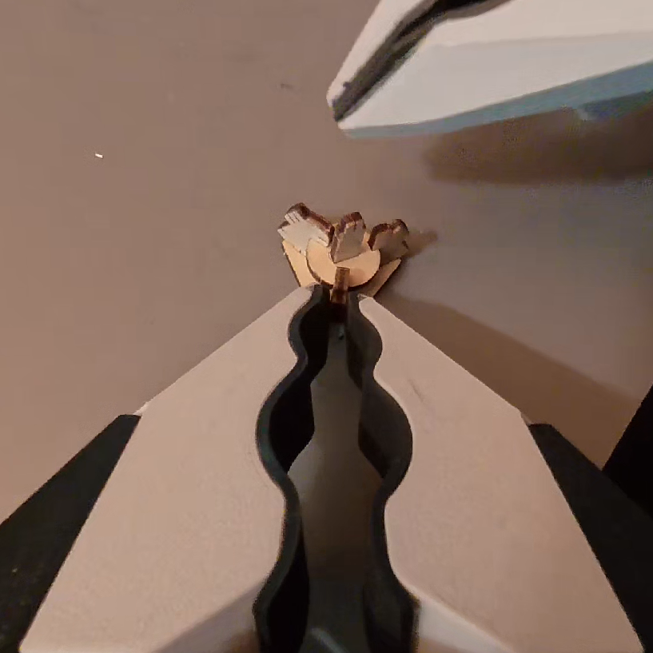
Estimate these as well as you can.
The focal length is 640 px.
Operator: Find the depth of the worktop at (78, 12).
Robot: around 7.2 in
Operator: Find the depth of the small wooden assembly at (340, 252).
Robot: around 5.9 in
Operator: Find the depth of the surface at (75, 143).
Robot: around 6.6 in
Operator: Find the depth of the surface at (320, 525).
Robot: around 5.5 in
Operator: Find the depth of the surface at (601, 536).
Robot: around 3.0 in
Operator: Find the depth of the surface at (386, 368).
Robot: around 4.2 in
